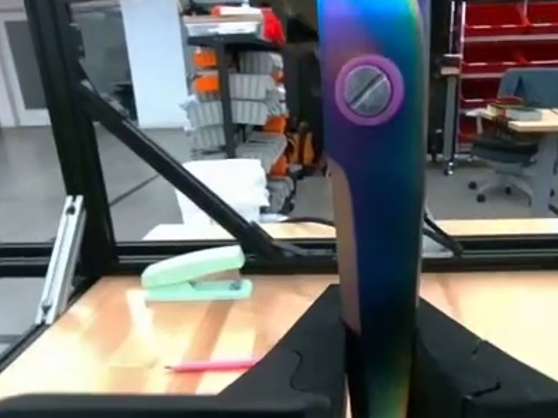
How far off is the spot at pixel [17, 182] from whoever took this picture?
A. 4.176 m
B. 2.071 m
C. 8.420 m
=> A
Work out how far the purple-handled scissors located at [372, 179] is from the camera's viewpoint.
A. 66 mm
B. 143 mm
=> A
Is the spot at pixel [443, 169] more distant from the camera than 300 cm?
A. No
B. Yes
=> B
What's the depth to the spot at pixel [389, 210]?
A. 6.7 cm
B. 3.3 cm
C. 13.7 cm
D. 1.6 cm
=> A
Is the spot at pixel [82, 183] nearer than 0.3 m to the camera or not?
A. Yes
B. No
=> B
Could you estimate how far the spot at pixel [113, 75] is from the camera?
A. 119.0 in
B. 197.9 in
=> B
